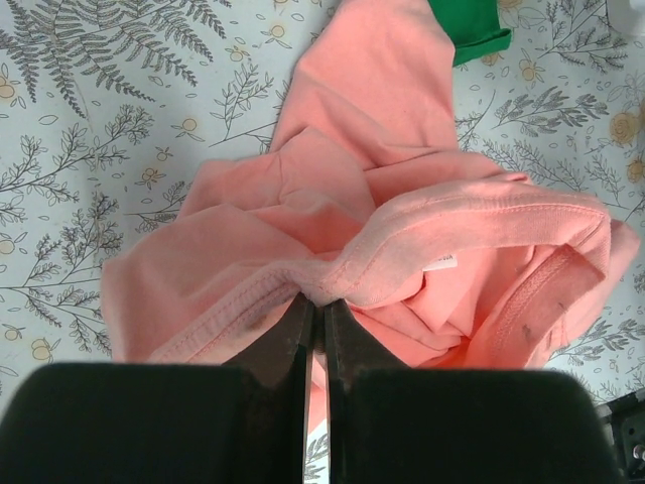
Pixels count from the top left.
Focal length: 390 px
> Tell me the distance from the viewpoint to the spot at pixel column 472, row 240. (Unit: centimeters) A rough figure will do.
Roughly 15 cm.
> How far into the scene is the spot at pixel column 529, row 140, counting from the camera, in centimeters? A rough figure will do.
32 cm.
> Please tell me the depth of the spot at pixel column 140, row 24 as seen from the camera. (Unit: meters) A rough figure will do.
0.25 m from the camera.
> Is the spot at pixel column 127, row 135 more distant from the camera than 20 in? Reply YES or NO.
NO
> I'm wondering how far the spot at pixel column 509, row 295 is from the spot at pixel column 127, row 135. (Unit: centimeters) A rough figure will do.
Close to 26 cm.
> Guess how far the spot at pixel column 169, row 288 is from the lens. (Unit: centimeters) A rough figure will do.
The depth is 18 cm.
